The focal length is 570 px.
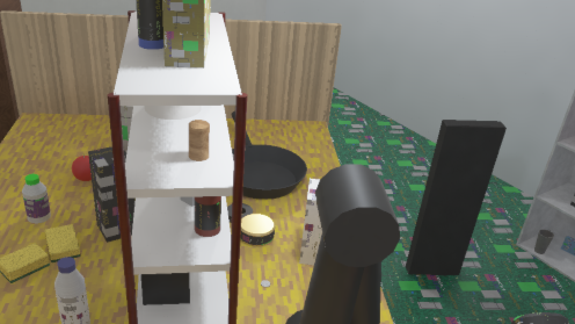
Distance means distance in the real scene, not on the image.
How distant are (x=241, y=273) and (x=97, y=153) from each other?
1.321 feet

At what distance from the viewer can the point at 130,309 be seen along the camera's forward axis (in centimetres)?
97.6

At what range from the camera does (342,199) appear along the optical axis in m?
0.697

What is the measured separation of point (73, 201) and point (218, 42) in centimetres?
63.6

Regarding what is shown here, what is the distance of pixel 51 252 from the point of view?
117.6 centimetres

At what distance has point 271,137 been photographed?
1772 millimetres

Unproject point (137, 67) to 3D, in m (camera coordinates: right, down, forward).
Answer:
(-0.233, -0.145, 0.879)

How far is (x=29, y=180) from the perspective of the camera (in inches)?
49.35

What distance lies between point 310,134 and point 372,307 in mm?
1050

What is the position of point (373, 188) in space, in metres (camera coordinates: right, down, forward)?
(0.107, 0.034, 0.716)

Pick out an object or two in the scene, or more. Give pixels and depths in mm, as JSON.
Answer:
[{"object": "bottle", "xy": [36, 200], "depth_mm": 1269}]

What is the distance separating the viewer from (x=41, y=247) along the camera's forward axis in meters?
1.223

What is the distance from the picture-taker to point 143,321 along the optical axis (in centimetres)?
104.3

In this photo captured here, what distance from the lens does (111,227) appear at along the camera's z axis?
1.246 meters

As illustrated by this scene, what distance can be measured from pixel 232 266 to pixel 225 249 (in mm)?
48
